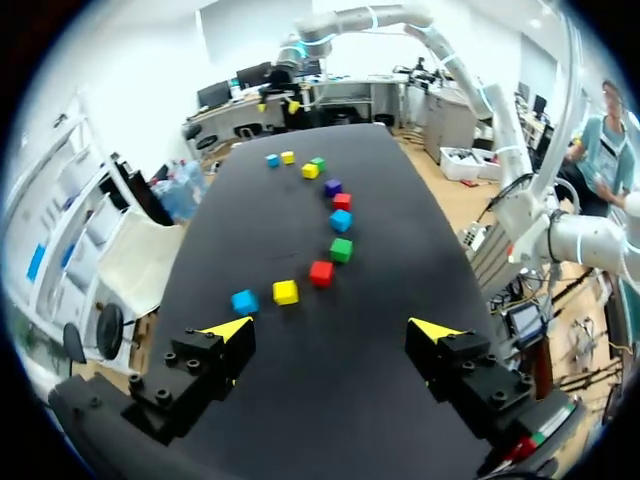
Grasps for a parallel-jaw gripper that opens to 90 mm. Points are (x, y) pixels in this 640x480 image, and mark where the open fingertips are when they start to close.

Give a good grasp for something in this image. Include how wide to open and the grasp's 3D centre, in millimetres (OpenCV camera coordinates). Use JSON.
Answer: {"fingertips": [[328, 250], [356, 256]], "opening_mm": 54, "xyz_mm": [24, 17, 398]}

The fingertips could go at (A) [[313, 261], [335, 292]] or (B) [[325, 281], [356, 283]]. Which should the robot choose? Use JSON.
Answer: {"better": "A", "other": "finger_hits_object"}

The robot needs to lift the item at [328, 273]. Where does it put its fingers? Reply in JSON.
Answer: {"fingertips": [[308, 274], [338, 278]]}

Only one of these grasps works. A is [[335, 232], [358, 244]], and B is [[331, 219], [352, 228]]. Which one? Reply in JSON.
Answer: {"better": "B", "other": "slips"}

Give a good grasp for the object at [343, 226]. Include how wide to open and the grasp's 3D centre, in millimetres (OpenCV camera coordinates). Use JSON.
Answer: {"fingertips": [[325, 227], [356, 220]], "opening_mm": 70, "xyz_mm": [24, -44, 447]}

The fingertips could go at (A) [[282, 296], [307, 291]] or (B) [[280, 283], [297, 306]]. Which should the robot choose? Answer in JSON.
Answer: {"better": "B", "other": "finger_hits_object"}

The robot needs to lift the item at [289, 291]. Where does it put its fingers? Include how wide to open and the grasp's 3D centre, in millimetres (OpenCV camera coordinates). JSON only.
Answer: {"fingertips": [[273, 298], [303, 291]], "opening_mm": 55, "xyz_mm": [-72, 87, 353]}

